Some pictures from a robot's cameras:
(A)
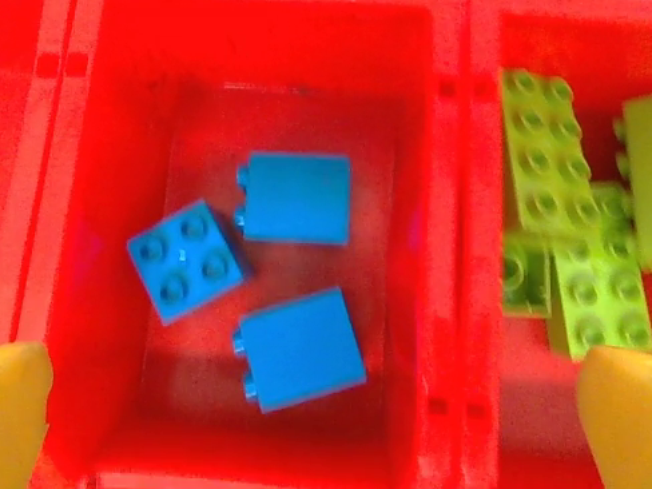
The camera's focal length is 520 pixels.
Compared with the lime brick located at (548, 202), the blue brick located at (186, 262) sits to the left in the photo.
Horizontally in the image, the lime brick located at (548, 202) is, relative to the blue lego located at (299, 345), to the right.
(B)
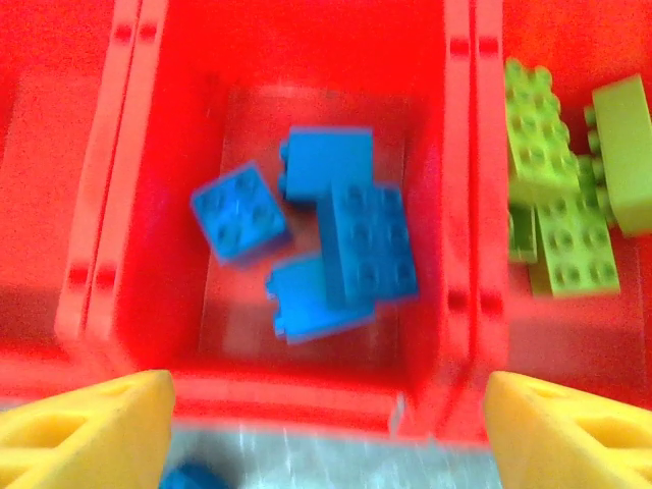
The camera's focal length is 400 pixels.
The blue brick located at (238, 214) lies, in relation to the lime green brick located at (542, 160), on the left side of it in the image.
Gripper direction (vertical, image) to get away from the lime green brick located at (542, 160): down.
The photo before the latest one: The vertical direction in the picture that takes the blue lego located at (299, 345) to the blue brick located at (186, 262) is up.
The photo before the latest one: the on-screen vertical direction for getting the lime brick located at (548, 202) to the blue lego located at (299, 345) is down
